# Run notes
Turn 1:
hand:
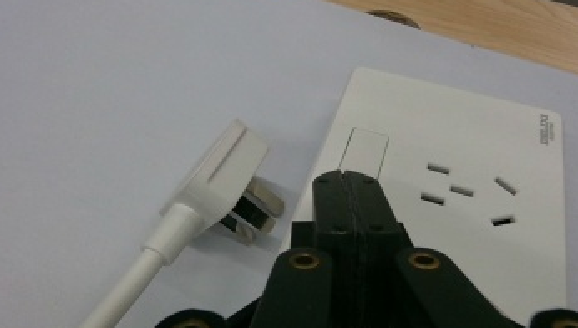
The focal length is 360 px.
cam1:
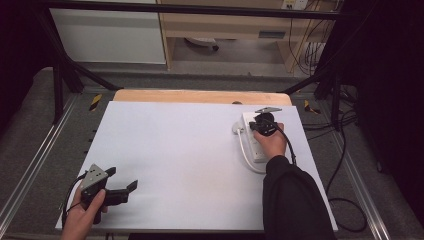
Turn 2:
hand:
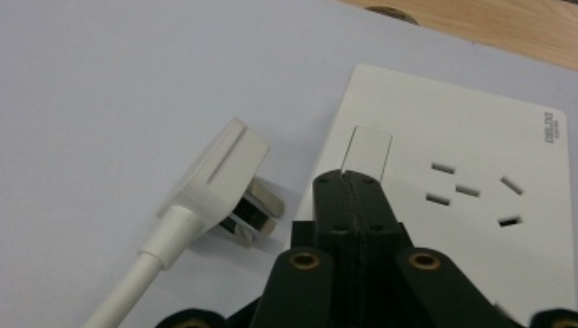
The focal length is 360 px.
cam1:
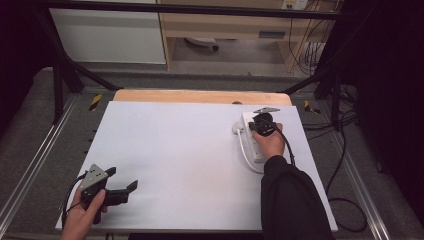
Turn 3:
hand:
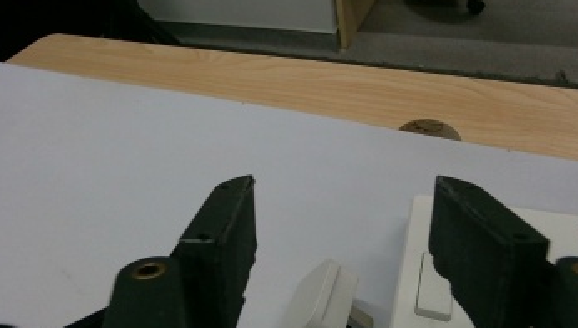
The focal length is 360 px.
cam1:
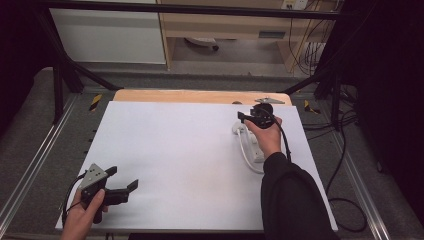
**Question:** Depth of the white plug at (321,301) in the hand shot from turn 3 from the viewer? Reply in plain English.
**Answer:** It's roughly 143 millimetres from the lens.

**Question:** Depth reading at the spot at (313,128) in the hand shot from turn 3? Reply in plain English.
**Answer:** 270 millimetres.

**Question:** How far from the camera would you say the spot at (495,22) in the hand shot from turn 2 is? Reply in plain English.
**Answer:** Looks like 232 millimetres.

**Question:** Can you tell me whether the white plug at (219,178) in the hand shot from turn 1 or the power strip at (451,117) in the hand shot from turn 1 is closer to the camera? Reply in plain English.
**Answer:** It looks like the white plug is nearer.

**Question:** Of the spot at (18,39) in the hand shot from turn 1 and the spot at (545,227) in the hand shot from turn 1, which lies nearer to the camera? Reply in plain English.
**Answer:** The spot at (545,227) in the hand shot from turn 1, it seems.

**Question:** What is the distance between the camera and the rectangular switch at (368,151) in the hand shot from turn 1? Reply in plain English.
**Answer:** Estimated at 130 millimetres.

